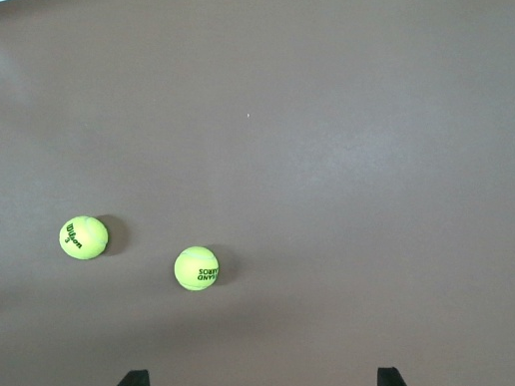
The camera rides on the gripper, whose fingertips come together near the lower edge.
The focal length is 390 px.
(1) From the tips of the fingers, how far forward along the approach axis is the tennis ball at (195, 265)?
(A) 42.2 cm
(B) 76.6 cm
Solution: (A) 42.2 cm
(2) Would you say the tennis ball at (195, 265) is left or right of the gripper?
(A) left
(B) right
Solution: (A) left
